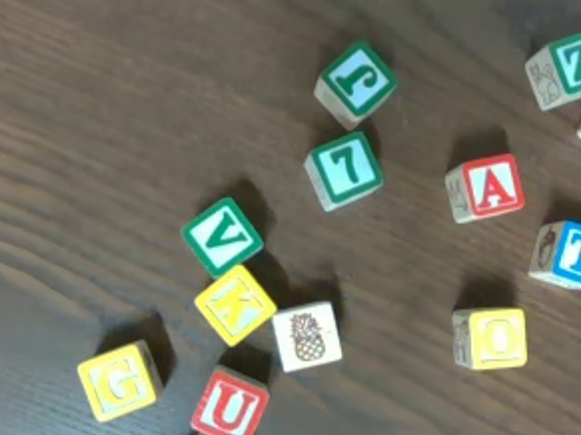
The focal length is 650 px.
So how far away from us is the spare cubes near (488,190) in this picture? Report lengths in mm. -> 339
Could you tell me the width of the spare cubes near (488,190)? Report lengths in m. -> 0.038
